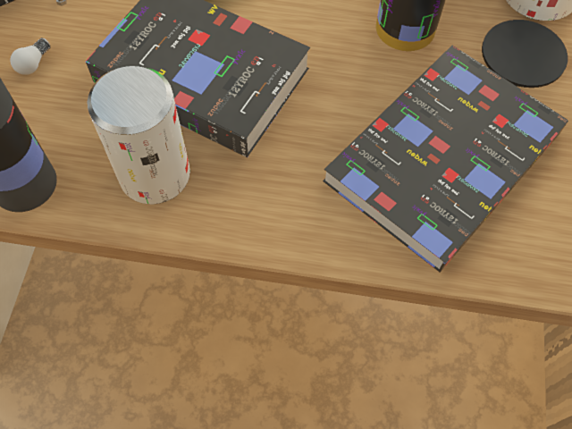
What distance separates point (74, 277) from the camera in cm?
134.9

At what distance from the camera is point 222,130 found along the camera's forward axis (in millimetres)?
607

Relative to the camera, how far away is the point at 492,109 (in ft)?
2.060

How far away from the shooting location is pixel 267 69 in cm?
63.4

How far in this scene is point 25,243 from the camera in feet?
1.996

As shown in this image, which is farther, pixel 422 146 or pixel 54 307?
pixel 54 307

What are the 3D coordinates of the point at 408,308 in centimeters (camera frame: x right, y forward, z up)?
(24.9, 132.7, -19.1)

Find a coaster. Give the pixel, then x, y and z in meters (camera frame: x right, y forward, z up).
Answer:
(525, 53), at (0.249, 0.683, 0.168)

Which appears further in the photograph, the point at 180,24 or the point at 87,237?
the point at 180,24

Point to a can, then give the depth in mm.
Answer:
(140,132), 498 mm

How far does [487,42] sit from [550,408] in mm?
809

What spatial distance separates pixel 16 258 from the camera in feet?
4.269

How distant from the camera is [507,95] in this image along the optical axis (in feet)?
2.086

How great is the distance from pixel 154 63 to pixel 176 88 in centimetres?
3.8

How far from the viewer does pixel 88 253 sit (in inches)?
23.84

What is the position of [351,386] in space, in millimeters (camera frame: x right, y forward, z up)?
(126, 1255, -329)

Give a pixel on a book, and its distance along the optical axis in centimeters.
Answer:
(444, 155), 60.3 centimeters

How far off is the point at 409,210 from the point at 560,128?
17.5 cm

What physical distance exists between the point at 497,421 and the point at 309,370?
0.363 metres

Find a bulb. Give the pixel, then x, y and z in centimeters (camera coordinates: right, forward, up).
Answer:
(29,57), at (-25.4, 64.9, 15.5)

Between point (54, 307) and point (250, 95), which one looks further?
point (54, 307)
